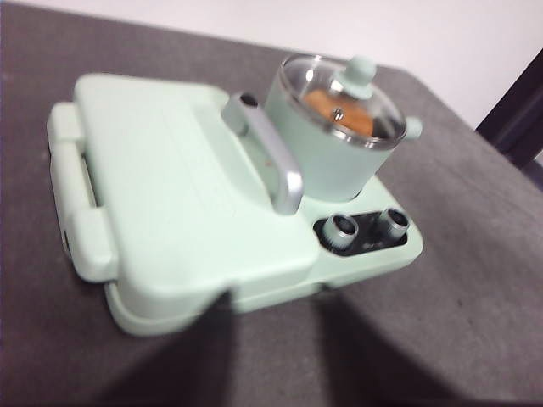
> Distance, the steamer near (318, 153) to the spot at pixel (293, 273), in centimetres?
about 13.8 cm
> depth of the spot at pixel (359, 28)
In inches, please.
about 35.9 in
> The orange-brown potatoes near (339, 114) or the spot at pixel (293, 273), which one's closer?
the spot at pixel (293, 273)
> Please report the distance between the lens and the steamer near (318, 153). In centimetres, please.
about 39.6 cm
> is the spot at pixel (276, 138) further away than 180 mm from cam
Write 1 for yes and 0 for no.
1
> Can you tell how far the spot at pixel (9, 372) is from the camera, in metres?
about 0.262 m
